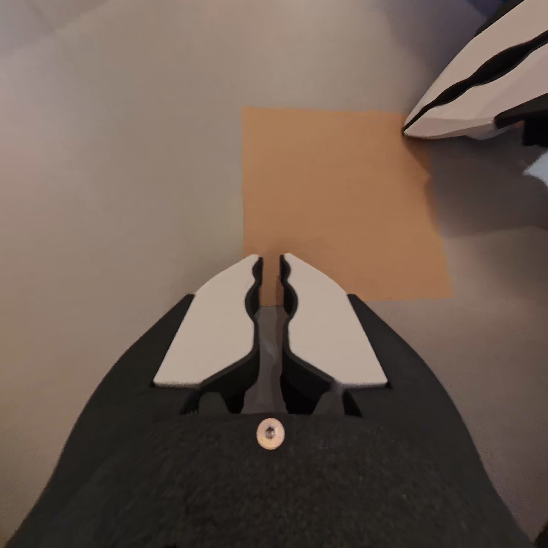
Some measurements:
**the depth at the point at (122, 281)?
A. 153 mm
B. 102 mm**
A.

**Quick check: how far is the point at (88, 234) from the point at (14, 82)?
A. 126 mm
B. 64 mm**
A.

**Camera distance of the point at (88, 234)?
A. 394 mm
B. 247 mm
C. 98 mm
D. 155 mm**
D.

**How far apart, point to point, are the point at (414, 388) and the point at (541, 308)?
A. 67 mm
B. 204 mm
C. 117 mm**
B.

